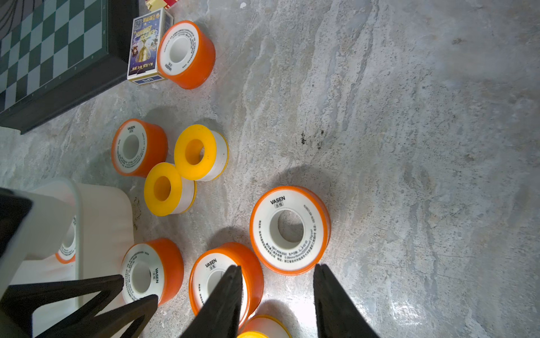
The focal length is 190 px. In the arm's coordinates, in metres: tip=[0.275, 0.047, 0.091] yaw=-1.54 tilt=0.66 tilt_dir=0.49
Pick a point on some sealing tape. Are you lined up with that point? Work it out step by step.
Sealing tape: at (289, 258)
Spot straight below the gripper: (300, 243)
Offset right in the image: about -0.008 m
Offset up in the image: about -0.013 m
Image right, in the arm's axes = (cos(yaw), sin(yaw)) = (cos(-1.54), sin(-1.54)) = (0.031, -1.000)
Image up, in the arm's axes = (-sin(yaw), cos(yaw)) = (1.000, 0.031)
Move = offset right * image right + offset up * image up = -0.008 * (0.031, -1.000) + (-0.013) * (1.000, 0.031) = (-0.013, 0.008) m
Target = tip + move = (0.275, 0.047) + (-0.013, 0.008) = (0.262, 0.055) m
Length of the move = sqrt((-0.013)^2 + 0.008^2) = 0.015 m
Lined up (within 0.02 m)? 0.015 < 0.02, so yes
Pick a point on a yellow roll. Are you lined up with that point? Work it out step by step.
Yellow roll: at (169, 191)
Spot straight below the gripper: (300, 243)
Offset right in the image: about -0.162 m
Offset up in the image: about 0.037 m
Image right, in the arm's axes = (cos(yaw), sin(yaw)) = (cos(-1.54), sin(-1.54)) = (0.031, -1.000)
Image up, in the arm's axes = (-sin(yaw), cos(yaw)) = (1.000, 0.031)
Move = offset right * image right + offset up * image up = -0.162 * (0.031, -1.000) + 0.037 * (1.000, 0.031) = (0.032, 0.163) m
Target = tip + move = (0.275, 0.047) + (0.032, 0.163) = (0.307, 0.210) m
Length of the move = sqrt(0.032^2 + 0.163^2) = 0.166 m
Lined up (within 0.02 m)? 0.166 >= 0.02, so no
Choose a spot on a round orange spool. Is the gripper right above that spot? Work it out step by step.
Round orange spool: at (186, 52)
Spot straight below the gripper: (300, 243)
Offset right in the image: about -0.140 m
Offset up in the image: about 0.194 m
Image right, in the arm's axes = (cos(yaw), sin(yaw)) = (cos(-1.54), sin(-1.54)) = (0.031, -1.000)
Image up, in the arm's axes = (-sin(yaw), cos(yaw)) = (1.000, 0.031)
Move = offset right * image right + offset up * image up = -0.140 * (0.031, -1.000) + 0.194 * (1.000, 0.031) = (0.190, 0.146) m
Target = tip + move = (0.275, 0.047) + (0.190, 0.146) = (0.465, 0.193) m
Length of the move = sqrt(0.190^2 + 0.146^2) = 0.240 m
Lined up (within 0.02 m)? 0.240 >= 0.02, so no
